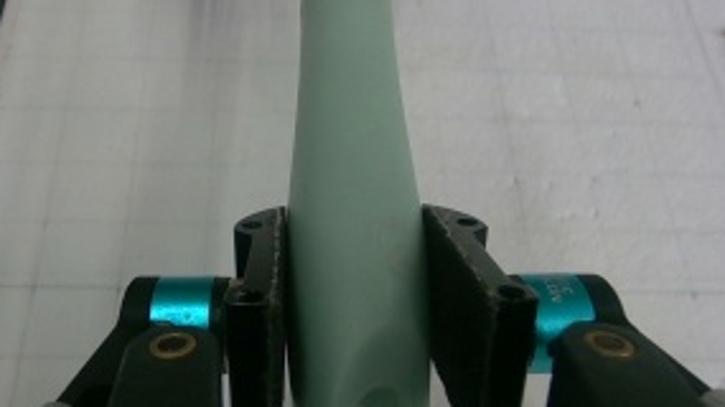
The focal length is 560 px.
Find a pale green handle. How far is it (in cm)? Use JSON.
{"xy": [359, 354], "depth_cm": 7.6}
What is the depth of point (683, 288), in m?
0.16
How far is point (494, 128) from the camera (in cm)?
18.0
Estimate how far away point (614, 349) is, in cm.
6.3
